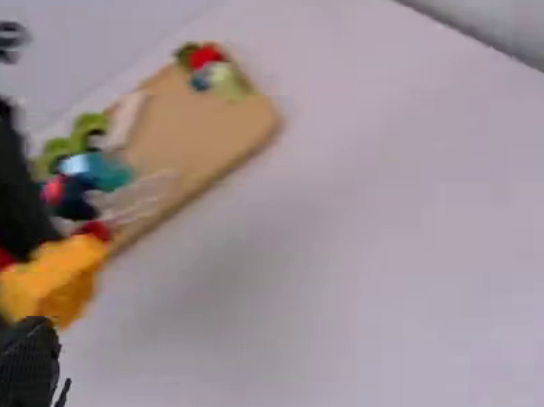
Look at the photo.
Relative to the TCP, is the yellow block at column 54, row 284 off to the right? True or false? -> false
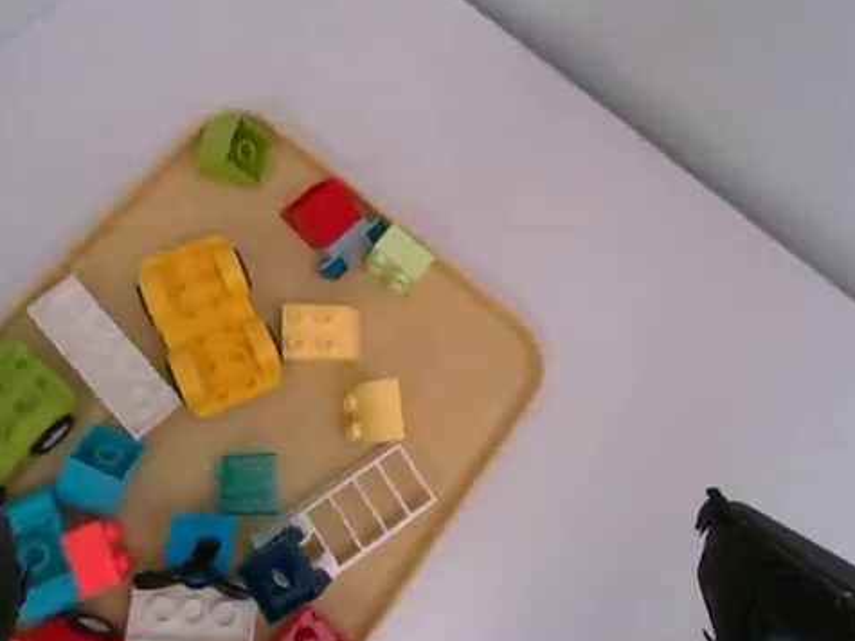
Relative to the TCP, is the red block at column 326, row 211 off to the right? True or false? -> false
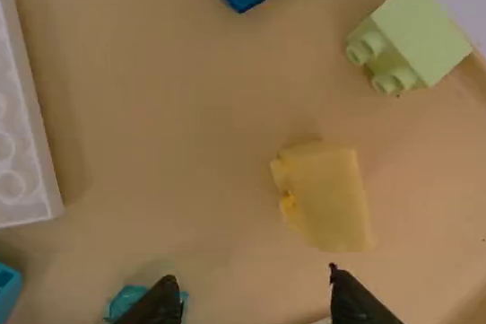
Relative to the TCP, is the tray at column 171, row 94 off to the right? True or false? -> false
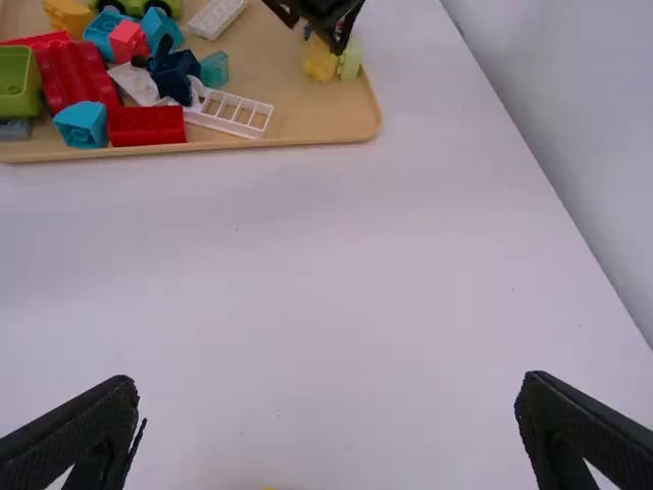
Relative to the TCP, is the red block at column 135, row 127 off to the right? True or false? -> false
